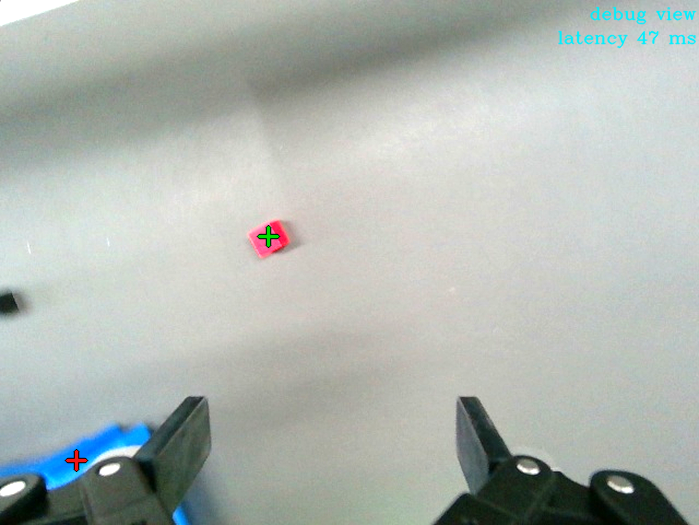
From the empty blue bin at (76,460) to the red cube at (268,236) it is 42 cm.
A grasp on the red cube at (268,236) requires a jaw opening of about 5 cm.
